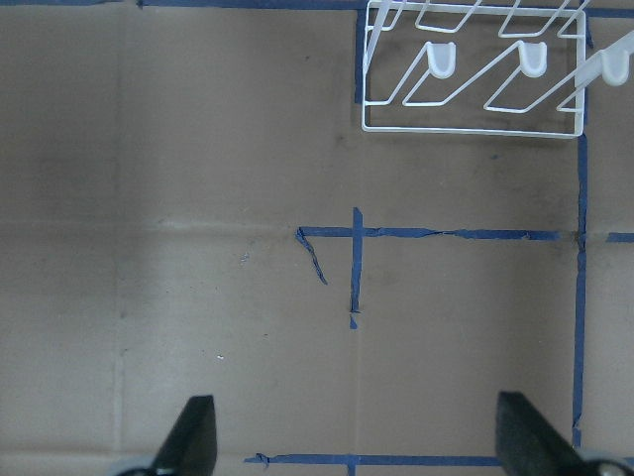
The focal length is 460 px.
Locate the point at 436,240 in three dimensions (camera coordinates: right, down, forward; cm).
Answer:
(12.4, 0.3, 48.7)

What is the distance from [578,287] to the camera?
489 mm

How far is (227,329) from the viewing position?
1.592 ft

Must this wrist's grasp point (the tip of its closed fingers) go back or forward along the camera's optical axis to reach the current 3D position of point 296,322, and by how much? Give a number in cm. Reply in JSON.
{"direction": "forward", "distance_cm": 32.6}

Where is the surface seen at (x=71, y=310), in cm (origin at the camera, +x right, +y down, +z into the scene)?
(-26.0, 7.7, 48.3)

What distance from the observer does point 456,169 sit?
488 mm

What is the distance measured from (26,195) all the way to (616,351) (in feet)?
2.12

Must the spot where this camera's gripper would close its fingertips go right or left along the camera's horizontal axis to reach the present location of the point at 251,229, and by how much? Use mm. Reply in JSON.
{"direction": "left", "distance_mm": 83}

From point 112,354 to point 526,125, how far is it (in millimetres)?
500

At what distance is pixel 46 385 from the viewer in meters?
0.48

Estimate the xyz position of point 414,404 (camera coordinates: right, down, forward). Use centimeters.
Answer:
(10.1, 17.5, 48.7)

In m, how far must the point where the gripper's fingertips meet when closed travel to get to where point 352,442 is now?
0.36

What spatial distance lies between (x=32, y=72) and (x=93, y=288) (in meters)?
0.24

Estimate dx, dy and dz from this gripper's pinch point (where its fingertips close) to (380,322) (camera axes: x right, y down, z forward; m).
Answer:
(0.054, 0.032, 0.327)

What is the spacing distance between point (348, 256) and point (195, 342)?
0.18 m

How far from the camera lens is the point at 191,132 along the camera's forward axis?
485 mm

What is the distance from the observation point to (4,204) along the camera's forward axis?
48.2cm

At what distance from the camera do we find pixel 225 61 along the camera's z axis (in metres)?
0.48

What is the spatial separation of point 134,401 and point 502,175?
45.6 centimetres

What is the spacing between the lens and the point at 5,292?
0.48m

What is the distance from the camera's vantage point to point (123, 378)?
0.48m

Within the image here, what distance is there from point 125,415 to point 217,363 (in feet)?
0.36
